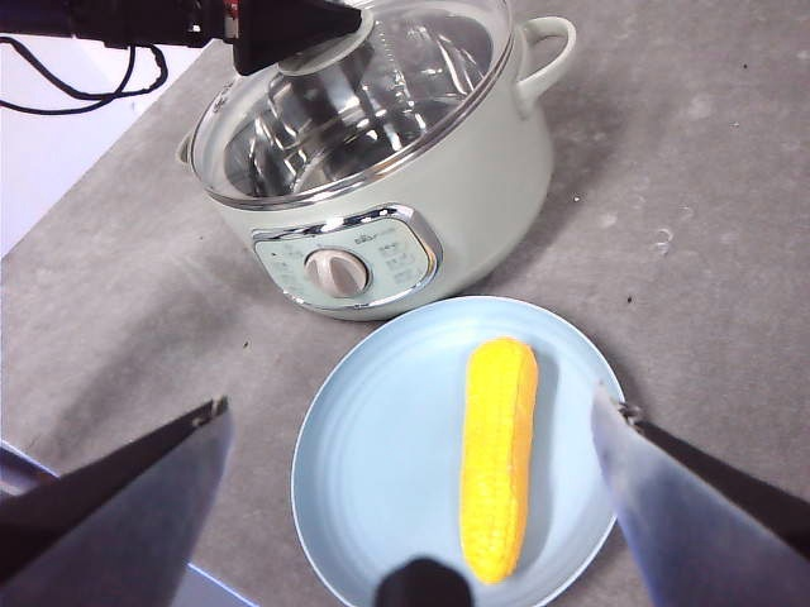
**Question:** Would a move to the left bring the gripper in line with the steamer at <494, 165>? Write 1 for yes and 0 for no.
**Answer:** 0

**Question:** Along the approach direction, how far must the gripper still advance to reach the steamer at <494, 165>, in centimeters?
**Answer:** 24.2 cm.

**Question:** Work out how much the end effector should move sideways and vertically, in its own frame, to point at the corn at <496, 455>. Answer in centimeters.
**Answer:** 4.3 cm to the right, 10.9 cm down.

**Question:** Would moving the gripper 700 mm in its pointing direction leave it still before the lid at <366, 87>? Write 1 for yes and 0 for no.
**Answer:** 0

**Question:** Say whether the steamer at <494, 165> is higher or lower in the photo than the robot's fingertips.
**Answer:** Higher.

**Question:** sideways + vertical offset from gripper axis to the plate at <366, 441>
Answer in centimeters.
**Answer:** 3.1 cm to the left, 14.6 cm down.

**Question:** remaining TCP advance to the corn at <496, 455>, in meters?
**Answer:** 0.131 m.

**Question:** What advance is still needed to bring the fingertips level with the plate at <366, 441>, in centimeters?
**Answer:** 19.5 cm.

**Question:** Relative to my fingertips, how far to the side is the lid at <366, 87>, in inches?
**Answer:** 1.6 in to the left.

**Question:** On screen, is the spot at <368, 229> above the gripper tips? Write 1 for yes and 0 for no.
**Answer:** 1.

